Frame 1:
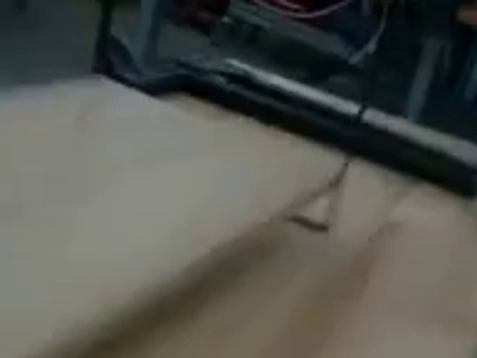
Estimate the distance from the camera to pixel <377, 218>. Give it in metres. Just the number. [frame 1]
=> 0.64
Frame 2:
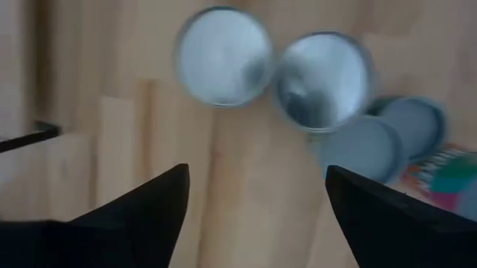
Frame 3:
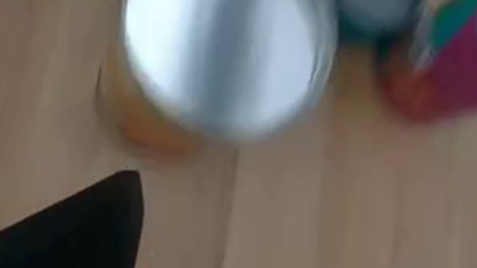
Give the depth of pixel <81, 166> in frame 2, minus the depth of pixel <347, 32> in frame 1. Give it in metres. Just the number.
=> -3.29
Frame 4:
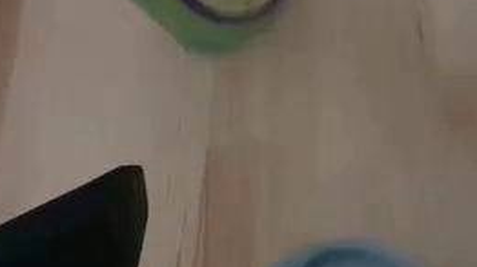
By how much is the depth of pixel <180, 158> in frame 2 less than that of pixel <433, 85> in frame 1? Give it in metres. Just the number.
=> 3.17
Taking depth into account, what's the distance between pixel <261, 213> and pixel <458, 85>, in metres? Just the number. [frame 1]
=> 3.10
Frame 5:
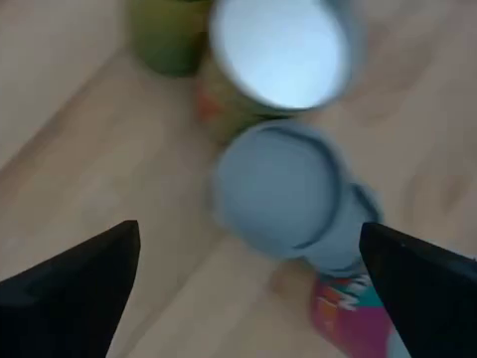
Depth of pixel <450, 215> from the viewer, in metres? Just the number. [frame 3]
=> 0.30
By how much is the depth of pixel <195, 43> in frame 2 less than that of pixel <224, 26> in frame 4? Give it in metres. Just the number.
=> 0.06
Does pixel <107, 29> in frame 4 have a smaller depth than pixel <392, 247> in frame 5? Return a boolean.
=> False
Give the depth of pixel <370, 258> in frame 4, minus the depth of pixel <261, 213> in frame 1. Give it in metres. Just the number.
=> -0.32
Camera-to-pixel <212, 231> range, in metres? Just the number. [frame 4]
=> 0.22
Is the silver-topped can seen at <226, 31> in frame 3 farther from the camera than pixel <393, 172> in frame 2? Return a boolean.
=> False
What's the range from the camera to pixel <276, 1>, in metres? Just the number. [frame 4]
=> 0.23
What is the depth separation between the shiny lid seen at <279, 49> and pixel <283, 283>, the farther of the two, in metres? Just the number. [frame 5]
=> 0.09
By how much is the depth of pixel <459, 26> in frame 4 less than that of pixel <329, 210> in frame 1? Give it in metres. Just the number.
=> 0.42
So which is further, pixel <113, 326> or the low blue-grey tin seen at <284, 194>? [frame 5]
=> low blue-grey tin seen at <284, 194>
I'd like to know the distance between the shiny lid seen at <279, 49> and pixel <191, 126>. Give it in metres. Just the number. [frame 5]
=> 0.10
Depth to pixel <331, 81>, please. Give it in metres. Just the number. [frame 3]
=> 0.28
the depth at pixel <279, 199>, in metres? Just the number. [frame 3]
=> 0.26
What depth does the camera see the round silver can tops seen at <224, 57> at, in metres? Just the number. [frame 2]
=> 0.16
